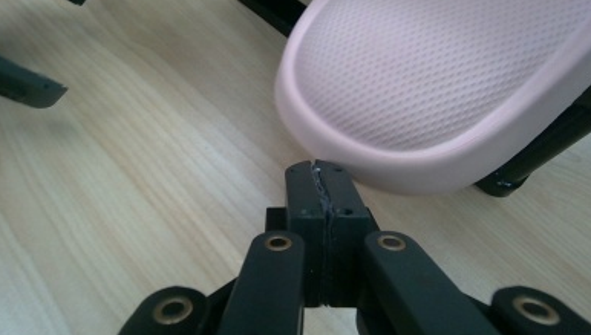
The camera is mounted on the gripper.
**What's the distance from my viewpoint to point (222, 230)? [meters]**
0.192 meters from the camera.

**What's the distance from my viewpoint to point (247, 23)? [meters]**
0.277 meters from the camera.

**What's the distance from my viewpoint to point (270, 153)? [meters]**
0.219 meters from the camera.

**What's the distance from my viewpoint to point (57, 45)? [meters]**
0.255 meters from the camera.

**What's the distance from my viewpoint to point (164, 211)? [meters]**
0.195 meters from the camera.

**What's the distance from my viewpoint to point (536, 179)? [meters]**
0.223 meters from the camera.

